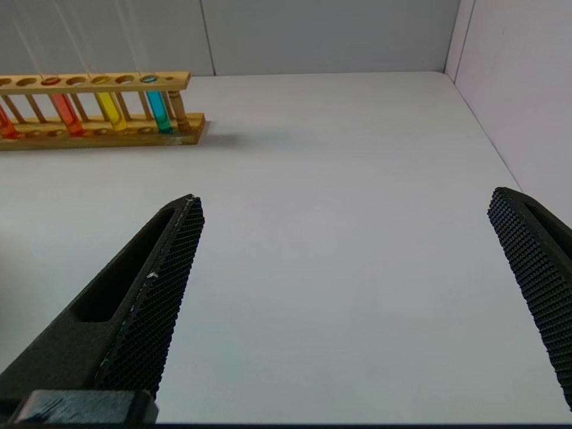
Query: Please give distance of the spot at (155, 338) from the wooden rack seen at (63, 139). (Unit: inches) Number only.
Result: 21.3
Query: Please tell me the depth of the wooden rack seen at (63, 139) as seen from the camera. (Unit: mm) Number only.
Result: 537
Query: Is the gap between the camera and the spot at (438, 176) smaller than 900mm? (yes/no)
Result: yes
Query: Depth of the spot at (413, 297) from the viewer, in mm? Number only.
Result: 320
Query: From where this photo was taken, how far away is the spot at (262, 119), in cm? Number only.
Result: 60.3
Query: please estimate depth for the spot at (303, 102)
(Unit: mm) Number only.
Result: 646
